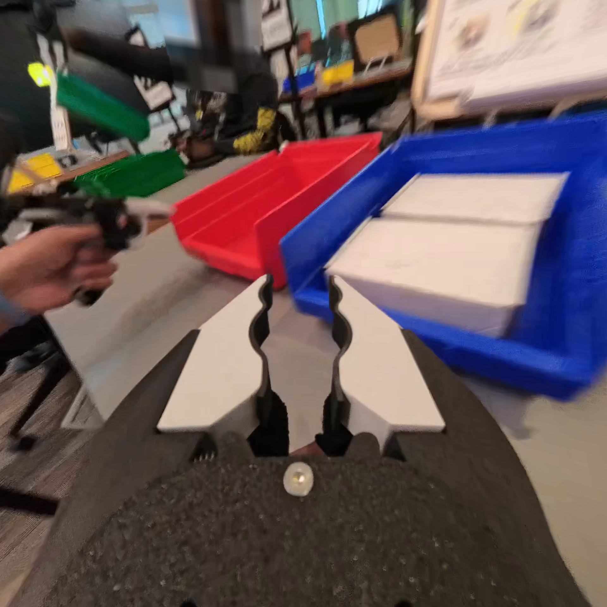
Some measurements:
What's the camera depth reading for the spot at <214, 472>?
Answer:
0.05 meters
What's the camera depth reading for the spot at <537, 346>?
Answer:
0.20 meters
What's the camera depth reading for the spot at <405, 41>?
Answer:
2.11 meters
What's the camera depth reading for the spot at <589, 195>?
Answer:
0.22 meters
What's the camera depth reading for the spot at <368, 95>?
Answer:
2.19 meters
What's the camera depth reading for the spot at <385, 99>?
Answer:
2.44 meters
At what distance from the camera does the spot at <90, 125> appear?
Answer:
2.66 meters
